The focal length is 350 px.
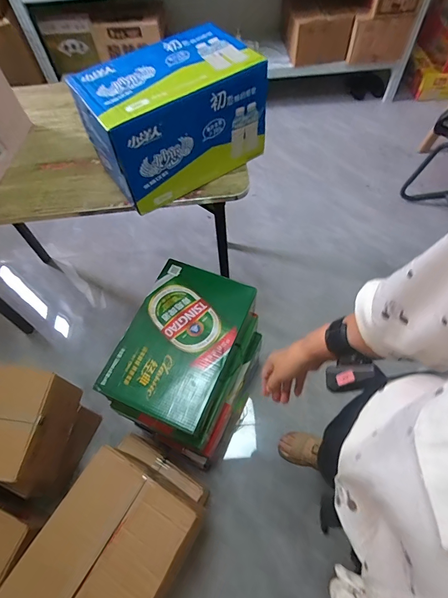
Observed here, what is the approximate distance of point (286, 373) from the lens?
53.3 cm

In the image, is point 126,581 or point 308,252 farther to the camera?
point 308,252

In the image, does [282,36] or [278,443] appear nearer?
[278,443]

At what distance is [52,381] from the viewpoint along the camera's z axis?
98.3 cm

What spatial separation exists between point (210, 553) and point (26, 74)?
2.411 metres

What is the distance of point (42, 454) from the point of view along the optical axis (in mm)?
953

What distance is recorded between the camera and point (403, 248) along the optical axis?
5.270 feet

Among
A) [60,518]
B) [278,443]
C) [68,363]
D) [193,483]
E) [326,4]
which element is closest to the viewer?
[60,518]

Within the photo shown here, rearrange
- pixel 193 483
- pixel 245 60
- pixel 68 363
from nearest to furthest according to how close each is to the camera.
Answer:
pixel 245 60
pixel 193 483
pixel 68 363

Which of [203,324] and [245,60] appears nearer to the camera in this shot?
[245,60]

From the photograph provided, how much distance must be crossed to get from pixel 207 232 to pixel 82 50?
1315 mm

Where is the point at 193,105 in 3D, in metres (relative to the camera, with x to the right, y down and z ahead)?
(-0.058, -0.366, 0.662)

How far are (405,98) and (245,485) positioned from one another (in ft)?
7.623

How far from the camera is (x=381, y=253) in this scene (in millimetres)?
1588

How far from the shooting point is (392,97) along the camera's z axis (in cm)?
207.7

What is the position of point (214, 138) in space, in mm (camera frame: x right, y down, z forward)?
(-21, -342, 745)

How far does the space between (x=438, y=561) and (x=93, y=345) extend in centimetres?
137.3

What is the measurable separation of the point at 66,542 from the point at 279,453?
0.677m

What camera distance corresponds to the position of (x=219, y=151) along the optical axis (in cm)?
78.9

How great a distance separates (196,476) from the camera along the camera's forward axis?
47.36 inches

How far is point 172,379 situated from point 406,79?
2.323 metres

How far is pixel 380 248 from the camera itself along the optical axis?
161.0cm

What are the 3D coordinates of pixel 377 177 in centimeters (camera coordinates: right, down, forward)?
(82.8, -65.2, 187.9)
